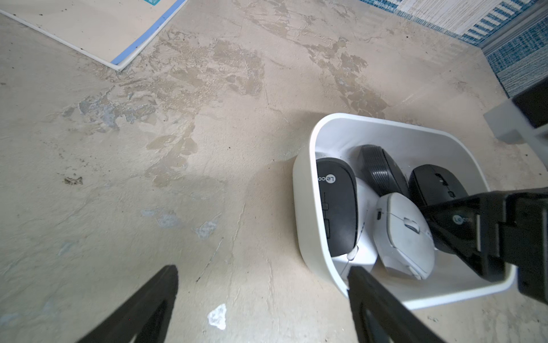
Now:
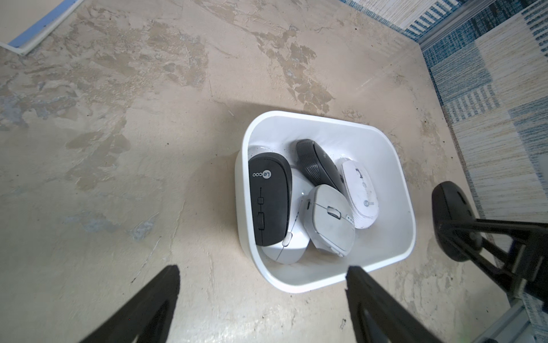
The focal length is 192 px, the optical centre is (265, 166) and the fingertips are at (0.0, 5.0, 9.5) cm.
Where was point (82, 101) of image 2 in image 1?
[160, 108]
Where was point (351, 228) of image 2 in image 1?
[431, 246]
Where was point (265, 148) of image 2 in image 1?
[324, 154]
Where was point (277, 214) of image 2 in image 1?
[344, 222]
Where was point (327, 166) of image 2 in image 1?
[397, 174]
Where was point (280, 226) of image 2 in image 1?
[347, 236]
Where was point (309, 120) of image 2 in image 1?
[376, 123]
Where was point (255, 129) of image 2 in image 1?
[320, 130]
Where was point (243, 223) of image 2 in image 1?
[311, 227]
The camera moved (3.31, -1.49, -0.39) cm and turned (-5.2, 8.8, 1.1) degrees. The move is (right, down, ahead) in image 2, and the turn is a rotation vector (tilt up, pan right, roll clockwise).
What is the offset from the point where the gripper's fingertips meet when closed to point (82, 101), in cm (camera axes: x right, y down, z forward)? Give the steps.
In image 1: (160, 108)
Lens distortion: small
With the camera's turn undone = (160, 108) rotated by (5.2, -8.8, -1.1) degrees = (112, 83)
Parallax in x = 112 - 82 = 30 px
Pixels from centre = 112 - 265 = -153 px
Depth = (focal length * move right - pixels from centre * move ahead) / parallax = (192 * 3.31 - (-153) * (-0.39)) / 30 = (635.52 - 59.67) / 30 = 575.85 / 30 = 19.2 cm
Right of the camera ~ -18.4 cm
Down from the camera ~ -6.1 cm
Offset = (right, down, depth) - fingertips = (-18.4, -6.1, 19.2) - (0.0, 5.0, 9.5) = (-18.4, -11.1, 9.7) cm
If I closed now, would that point be between the fingertips? no
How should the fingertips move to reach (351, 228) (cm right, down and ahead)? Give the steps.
In image 1: (431, 246)
Lens distortion: small
With the camera's turn undone = (431, 246) rotated by (5.2, -8.8, -1.1) degrees = (382, 217)
Parallax in x = 382 - 351 = 31 px
Pixels from centre = 382 - 265 = 117 px
Depth = (focal length * move right - pixels from centre * move ahead) / parallax = (192 * 3.31 - 117 * (-0.39)) / 31 = (635.52 - (-45.63)) / 31 = 681.15 / 31 = 22.0 cm
Right of the camera ~ 9.9 cm
Down from the camera ~ 6.6 cm
Offset = (right, down, depth) - fingertips = (9.9, 6.6, 22.0) - (0.0, 5.0, 9.5) = (9.9, 1.6, 12.5) cm
If I closed now, would that point be between the fingertips? no
